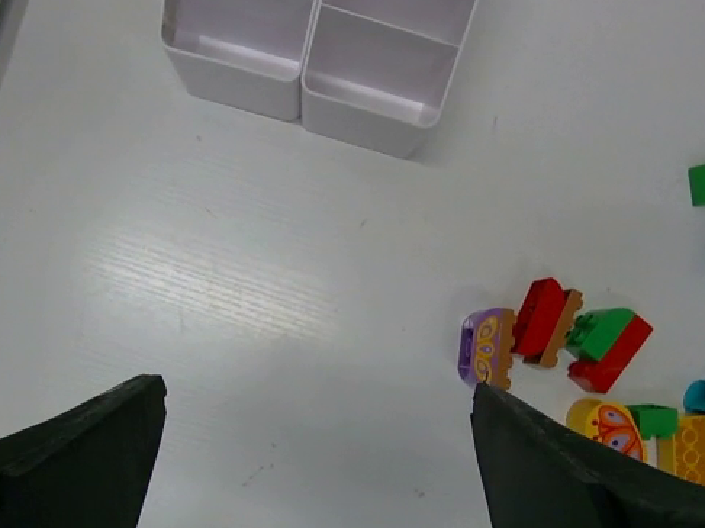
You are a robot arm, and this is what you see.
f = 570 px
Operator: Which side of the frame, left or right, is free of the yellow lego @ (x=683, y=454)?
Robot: left
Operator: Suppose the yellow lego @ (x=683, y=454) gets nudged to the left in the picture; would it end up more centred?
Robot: yes
